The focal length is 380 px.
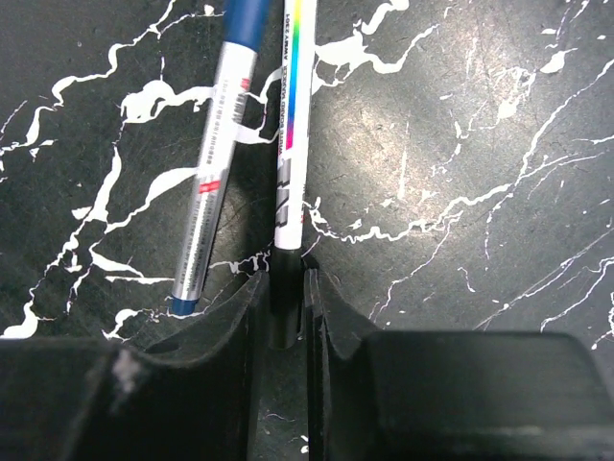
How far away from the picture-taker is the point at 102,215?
0.144m

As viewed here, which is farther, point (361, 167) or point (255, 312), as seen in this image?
point (361, 167)

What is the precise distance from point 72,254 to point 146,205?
0.037m

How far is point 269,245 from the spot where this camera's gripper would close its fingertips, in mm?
14

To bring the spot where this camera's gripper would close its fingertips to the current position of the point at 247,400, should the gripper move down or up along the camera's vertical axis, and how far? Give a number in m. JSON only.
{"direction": "down", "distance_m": 0.020}

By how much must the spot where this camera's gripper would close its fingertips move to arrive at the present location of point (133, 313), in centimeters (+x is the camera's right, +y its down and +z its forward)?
(-6.4, 1.6, 0.6)

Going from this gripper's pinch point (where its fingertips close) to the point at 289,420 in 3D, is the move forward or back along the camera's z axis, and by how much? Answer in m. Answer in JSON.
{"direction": "forward", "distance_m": 0.022}

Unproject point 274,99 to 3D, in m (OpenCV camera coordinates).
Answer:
(-0.012, -0.048, 0.135)

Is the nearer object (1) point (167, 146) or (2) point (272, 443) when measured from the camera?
(1) point (167, 146)

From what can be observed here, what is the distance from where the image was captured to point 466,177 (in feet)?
0.473

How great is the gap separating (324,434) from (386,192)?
0.095m

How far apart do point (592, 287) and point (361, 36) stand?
14.0 cm

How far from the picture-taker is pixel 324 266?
15.1 cm

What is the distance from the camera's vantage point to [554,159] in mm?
144

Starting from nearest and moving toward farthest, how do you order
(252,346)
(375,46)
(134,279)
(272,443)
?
(252,346) → (375,46) → (134,279) → (272,443)

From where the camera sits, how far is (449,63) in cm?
13.3

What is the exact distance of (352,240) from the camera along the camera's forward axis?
15.0 cm

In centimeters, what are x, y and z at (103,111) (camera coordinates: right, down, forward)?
(-7.3, -4.4, 13.4)

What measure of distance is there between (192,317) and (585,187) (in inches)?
6.54

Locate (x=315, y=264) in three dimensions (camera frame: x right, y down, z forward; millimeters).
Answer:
(3, 12, 151)

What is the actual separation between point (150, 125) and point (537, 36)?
142 mm

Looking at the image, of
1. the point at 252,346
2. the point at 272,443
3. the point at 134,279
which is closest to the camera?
the point at 252,346

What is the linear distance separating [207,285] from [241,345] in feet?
0.260

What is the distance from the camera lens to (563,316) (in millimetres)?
161

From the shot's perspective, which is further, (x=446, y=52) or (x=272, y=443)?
(x=272, y=443)

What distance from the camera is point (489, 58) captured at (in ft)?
0.438

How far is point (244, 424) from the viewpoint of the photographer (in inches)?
3.11
